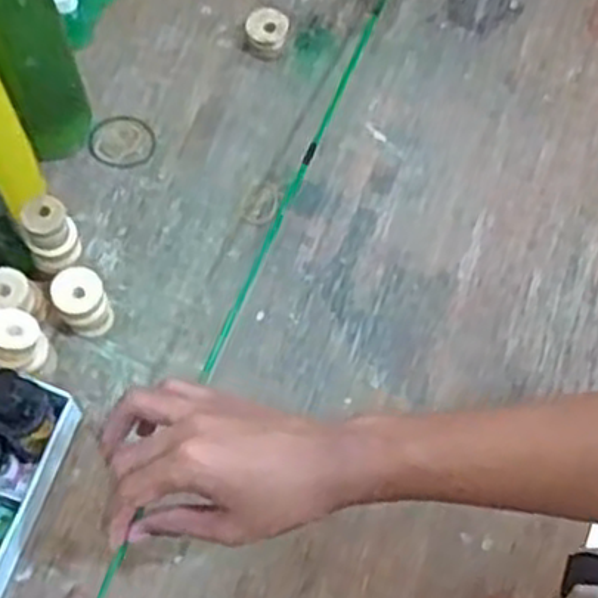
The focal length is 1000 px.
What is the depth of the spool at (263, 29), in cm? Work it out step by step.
Opposite edges: (266, 6), (266, 59)
True size ≈ 4.0 cm
Size in the image = 59 - 6 = 53 px
Depth = focal length × true size / size in the image = 1000 × 4.0 / 53 = 75.5 cm
